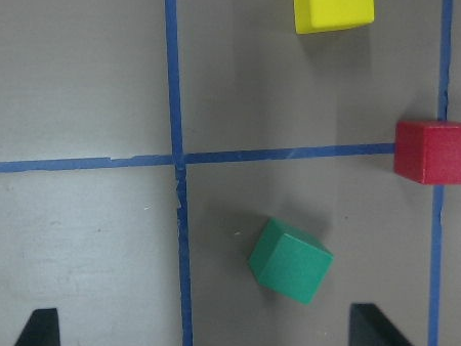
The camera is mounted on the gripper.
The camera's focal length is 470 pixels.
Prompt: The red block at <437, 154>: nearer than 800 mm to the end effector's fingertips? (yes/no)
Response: yes

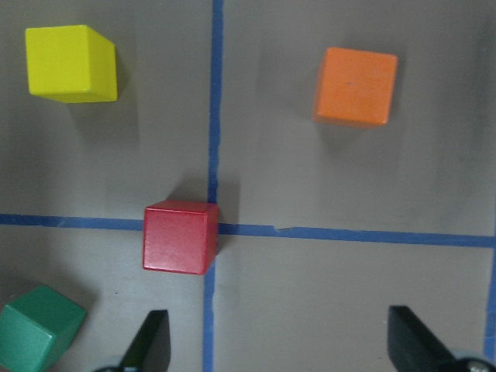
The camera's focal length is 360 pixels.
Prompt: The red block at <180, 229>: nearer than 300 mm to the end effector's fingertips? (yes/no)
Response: yes

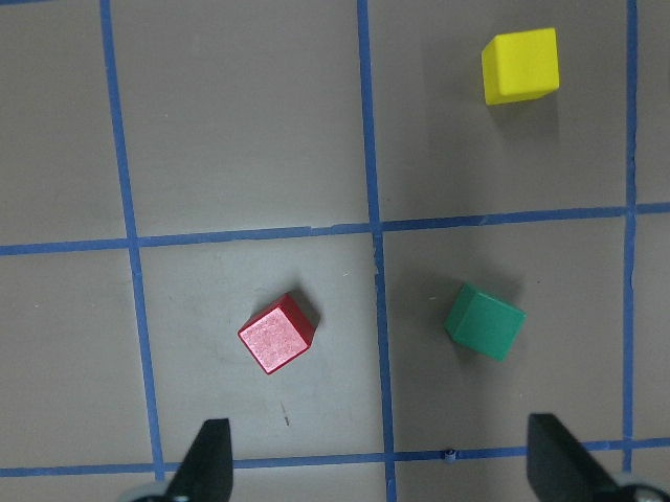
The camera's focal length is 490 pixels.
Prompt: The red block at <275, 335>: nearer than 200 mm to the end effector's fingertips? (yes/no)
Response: no

